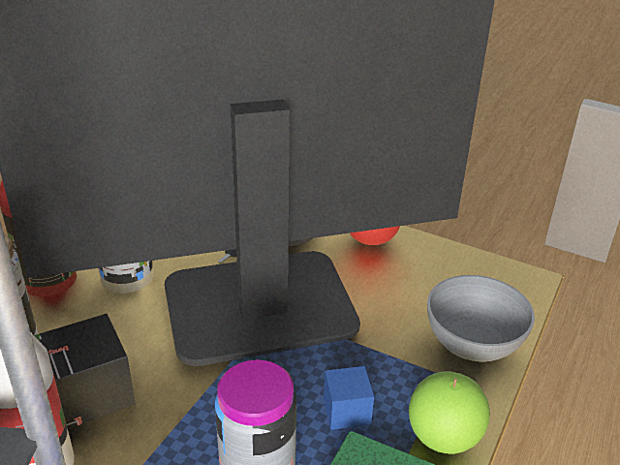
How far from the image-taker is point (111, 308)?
90.4cm

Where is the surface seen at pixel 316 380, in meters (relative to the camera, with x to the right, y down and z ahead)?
(0.007, 0.164, 0.810)

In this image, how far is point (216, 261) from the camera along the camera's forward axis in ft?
3.233

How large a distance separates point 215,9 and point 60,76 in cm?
15.5

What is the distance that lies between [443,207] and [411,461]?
32.6 centimetres

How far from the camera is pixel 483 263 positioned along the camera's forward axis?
99.6 centimetres

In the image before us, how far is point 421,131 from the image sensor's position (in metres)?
0.818

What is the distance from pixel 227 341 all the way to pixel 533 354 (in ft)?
1.187

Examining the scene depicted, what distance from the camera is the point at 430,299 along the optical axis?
85.2 centimetres

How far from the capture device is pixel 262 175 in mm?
765

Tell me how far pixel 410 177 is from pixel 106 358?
39.1 centimetres

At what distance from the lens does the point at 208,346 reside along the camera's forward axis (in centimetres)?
83.6

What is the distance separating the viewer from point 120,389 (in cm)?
75.8

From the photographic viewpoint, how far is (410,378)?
0.815 metres

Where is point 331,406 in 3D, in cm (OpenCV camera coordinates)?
(2.2, 17.6, 73.6)

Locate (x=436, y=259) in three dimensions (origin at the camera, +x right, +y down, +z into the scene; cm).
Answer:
(17.5, 3.7, 100.0)

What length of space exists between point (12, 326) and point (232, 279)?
17.97 inches

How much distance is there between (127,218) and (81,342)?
0.446 ft
